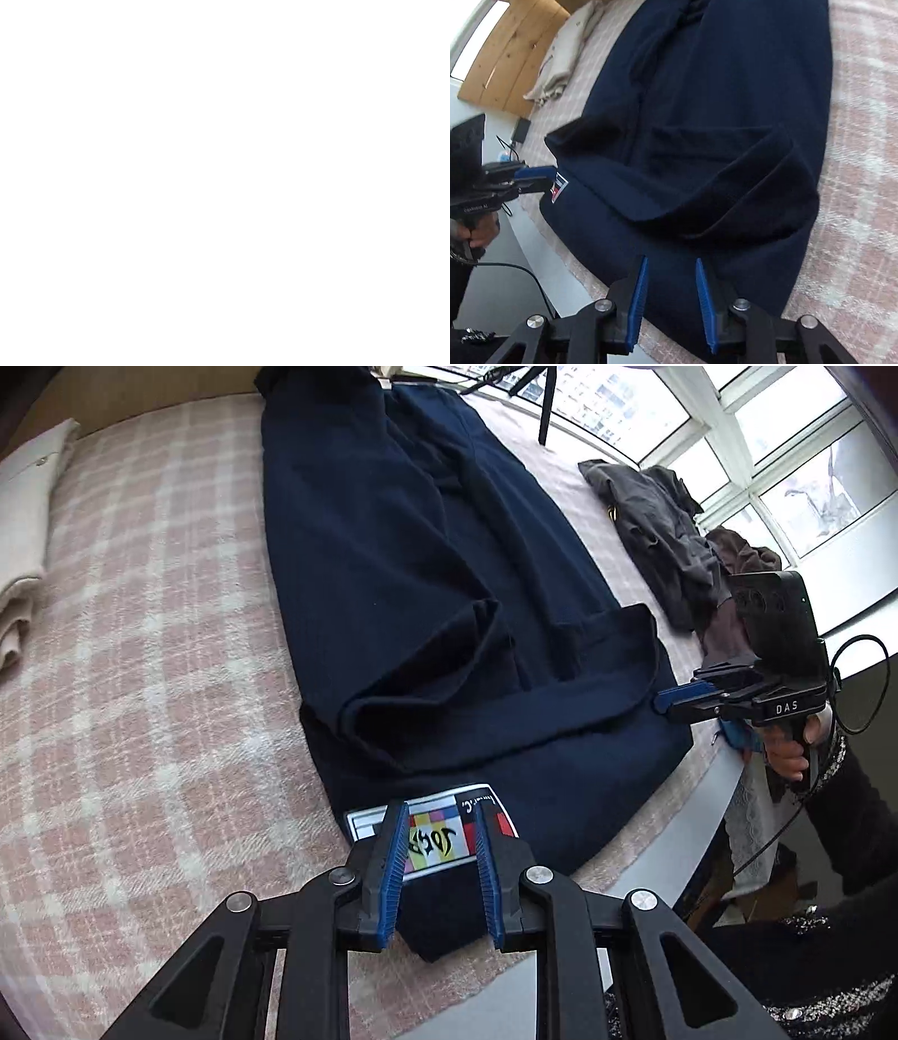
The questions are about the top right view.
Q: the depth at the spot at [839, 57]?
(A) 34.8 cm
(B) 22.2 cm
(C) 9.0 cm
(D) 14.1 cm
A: (D) 14.1 cm
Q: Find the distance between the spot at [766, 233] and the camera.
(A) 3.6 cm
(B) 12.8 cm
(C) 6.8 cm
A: (B) 12.8 cm
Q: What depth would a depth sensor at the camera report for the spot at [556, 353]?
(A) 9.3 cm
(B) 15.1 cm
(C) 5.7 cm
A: (C) 5.7 cm
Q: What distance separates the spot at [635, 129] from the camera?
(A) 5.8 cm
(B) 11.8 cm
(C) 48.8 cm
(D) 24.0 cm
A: (D) 24.0 cm
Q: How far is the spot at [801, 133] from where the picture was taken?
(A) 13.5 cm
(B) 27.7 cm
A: (A) 13.5 cm
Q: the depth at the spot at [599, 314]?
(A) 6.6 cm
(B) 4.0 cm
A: (A) 6.6 cm
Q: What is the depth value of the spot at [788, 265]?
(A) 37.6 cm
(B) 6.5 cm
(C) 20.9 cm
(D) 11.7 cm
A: (D) 11.7 cm
